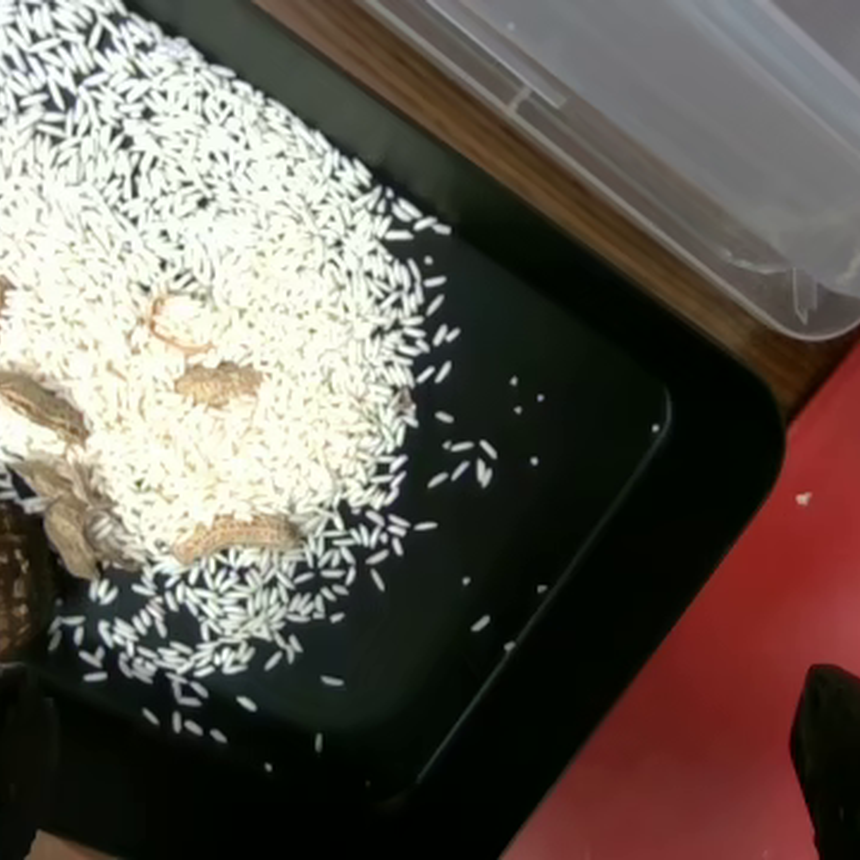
Q1. Is 9 cm more than the distance from the fingertips to the black tray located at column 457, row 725? (Y/N)
A1. N

